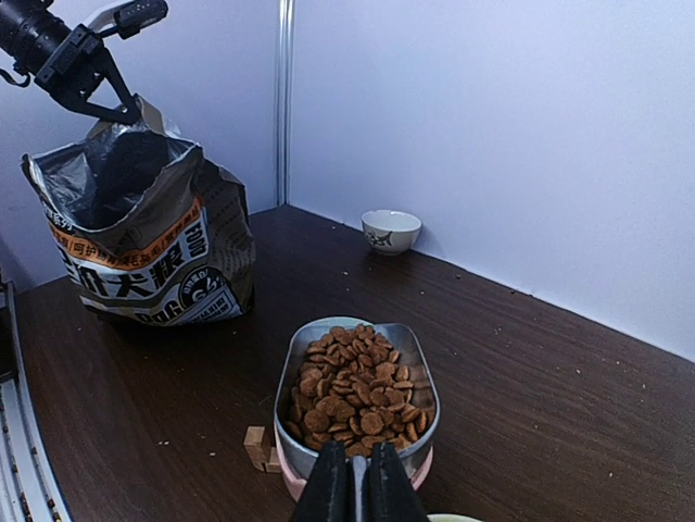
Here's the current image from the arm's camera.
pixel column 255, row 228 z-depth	81 cm
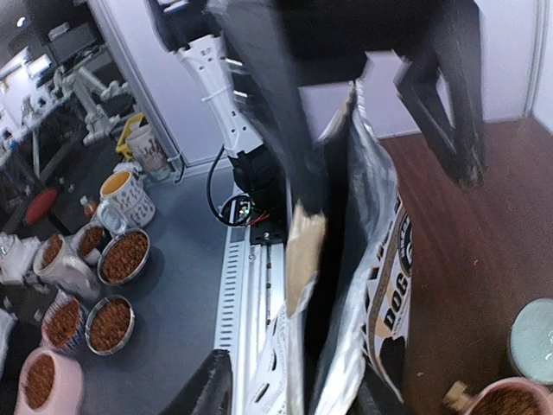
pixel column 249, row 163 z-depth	46 cm
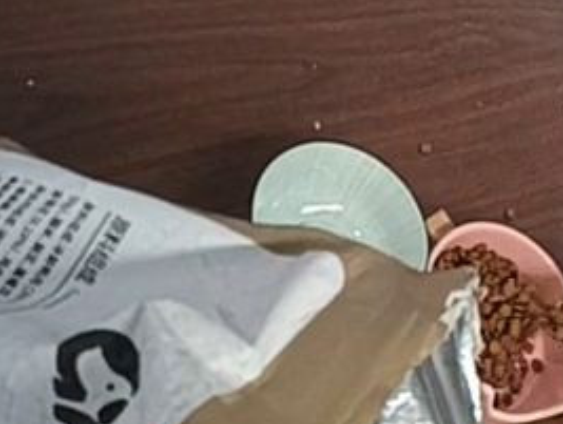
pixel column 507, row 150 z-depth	56 cm
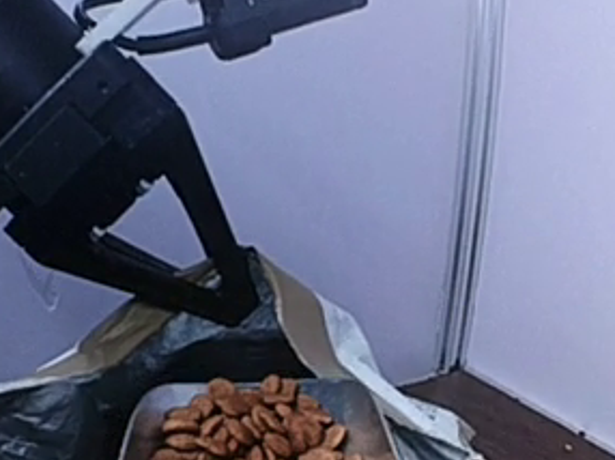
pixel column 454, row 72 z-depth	86 cm
